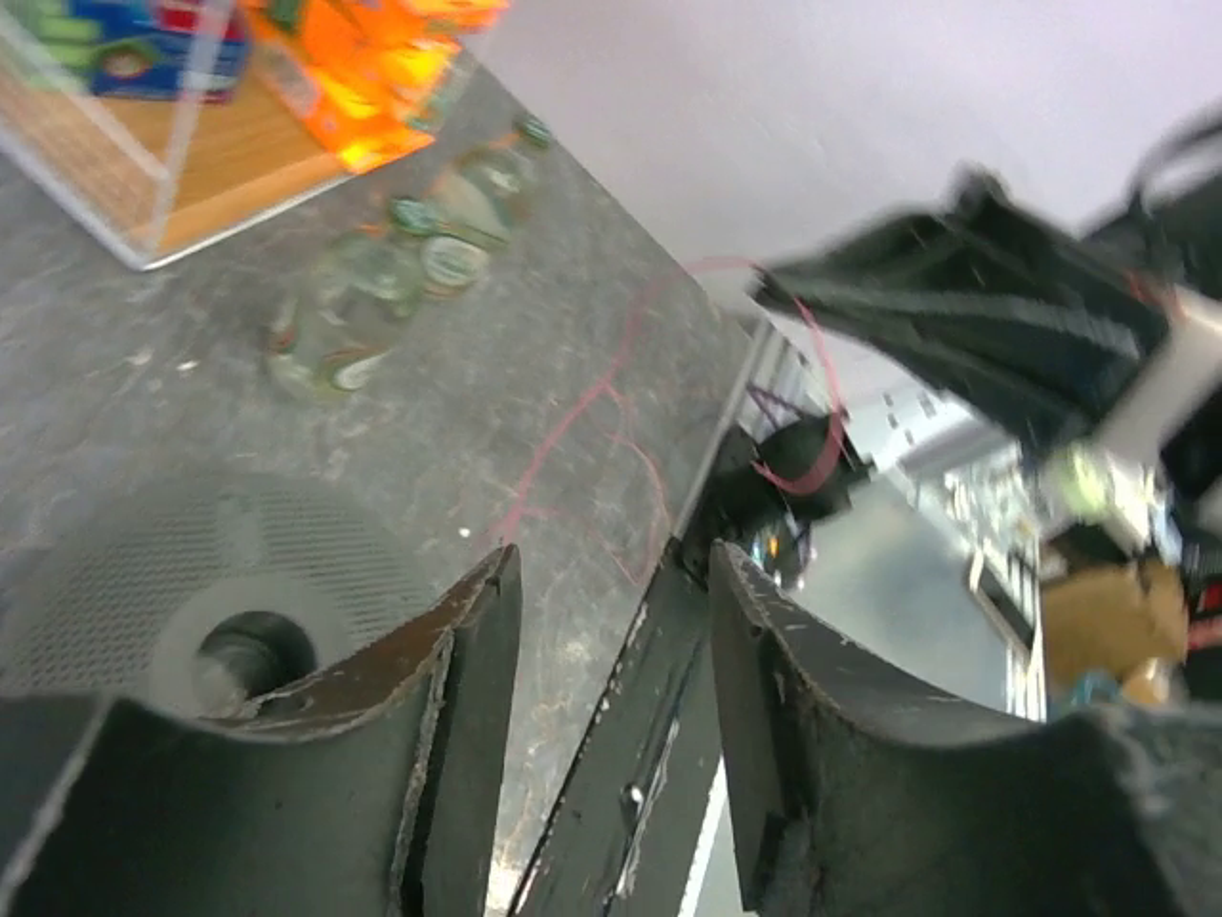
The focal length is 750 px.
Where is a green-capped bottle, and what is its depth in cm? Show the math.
Position in the image: (350, 306)
Endpoints: (313, 263), (401, 330)
Size in the image = sqrt((401 - 313)^2 + (330 - 263)^2) = 111 px
Actual size ≈ 5.9 cm
Depth = focal length * actual size / size in the image = 750 * 5.9 / 111 = 39.9 cm
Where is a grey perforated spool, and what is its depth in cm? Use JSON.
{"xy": [117, 612], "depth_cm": 32.4}
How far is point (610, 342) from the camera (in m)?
0.722
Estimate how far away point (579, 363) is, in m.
0.680
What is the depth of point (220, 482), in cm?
37.5
